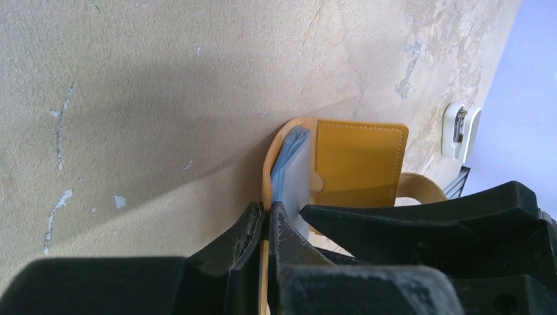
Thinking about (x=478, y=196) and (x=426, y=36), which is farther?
(x=426, y=36)

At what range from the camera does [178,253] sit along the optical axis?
0.557ft

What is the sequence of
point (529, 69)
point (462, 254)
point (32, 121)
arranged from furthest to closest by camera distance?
1. point (529, 69)
2. point (462, 254)
3. point (32, 121)

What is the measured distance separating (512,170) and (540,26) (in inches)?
10.50

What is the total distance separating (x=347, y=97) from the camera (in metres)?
0.227

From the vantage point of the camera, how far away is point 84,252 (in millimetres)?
131

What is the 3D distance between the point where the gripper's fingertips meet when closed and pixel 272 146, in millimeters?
38

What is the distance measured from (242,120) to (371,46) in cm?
13.0

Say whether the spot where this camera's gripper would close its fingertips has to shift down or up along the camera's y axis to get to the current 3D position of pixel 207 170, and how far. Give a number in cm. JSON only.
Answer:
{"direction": "up", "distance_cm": 1.9}

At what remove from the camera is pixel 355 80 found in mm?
226

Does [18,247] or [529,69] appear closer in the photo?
[18,247]

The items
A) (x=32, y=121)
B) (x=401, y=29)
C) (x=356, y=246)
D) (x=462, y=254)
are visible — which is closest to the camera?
(x=32, y=121)

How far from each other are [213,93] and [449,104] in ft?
1.244

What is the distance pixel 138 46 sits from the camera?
115mm

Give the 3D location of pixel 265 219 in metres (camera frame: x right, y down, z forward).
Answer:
(-0.007, 0.024, 0.117)

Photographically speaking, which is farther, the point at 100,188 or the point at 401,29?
the point at 401,29

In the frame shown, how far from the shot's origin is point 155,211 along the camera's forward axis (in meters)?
0.149

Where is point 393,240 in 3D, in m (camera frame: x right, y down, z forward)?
(0.064, 0.047, 0.164)

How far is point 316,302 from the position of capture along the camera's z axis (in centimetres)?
3.0

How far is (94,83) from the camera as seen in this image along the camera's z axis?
0.360 feet

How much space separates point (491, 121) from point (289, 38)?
579 mm

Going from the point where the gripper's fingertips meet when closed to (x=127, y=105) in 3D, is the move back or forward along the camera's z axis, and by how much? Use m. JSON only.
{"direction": "back", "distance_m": 0.027}

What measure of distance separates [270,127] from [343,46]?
0.082 meters

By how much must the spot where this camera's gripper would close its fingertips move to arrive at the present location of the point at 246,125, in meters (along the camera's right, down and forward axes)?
(-0.014, -0.046, 0.020)

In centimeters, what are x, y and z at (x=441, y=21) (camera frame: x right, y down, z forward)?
(16.5, -14.4, 29.0)

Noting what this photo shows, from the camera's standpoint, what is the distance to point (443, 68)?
1.105ft

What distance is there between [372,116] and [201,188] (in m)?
0.176
